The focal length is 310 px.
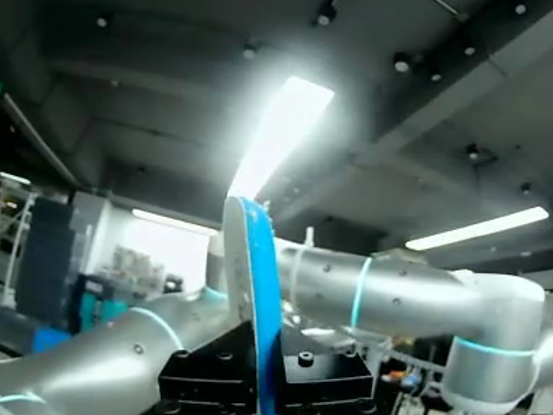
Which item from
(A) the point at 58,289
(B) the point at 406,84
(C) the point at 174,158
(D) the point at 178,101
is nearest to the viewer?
(A) the point at 58,289

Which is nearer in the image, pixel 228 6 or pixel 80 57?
pixel 228 6

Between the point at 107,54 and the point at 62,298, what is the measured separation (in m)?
1.963

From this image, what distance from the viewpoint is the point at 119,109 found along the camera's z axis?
2735mm

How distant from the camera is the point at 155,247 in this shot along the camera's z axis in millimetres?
4471

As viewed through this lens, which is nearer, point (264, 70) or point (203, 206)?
point (264, 70)

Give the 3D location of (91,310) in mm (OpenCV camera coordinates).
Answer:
(-1122, 622, 1545)

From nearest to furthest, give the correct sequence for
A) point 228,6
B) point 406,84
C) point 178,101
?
point 228,6, point 406,84, point 178,101

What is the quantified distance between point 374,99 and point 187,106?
5.289 feet

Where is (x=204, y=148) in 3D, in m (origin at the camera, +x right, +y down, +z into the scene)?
(-0.771, -0.646, 3.214)

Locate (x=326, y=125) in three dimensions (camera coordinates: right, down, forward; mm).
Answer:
(438, -720, 2586)

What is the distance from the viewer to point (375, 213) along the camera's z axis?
385.7 cm

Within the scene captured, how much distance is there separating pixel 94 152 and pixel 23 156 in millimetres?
1397

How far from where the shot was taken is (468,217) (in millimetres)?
3281

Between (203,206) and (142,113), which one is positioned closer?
(142,113)

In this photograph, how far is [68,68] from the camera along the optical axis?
218.2cm

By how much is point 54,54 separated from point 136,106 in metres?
1.042

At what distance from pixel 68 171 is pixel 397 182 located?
4.152 m

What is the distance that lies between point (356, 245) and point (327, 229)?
0.528 metres

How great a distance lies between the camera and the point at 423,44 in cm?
159.1

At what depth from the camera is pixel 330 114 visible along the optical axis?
8.059 feet

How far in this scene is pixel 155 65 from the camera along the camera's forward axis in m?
2.197

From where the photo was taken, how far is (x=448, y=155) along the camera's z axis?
260.5cm
